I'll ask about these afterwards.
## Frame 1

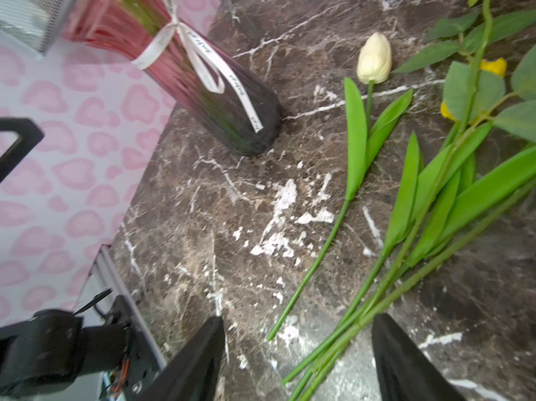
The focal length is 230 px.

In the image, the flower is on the right.
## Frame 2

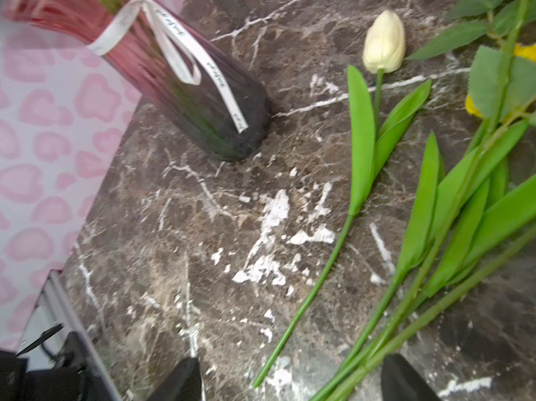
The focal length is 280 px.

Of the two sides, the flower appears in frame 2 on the right.
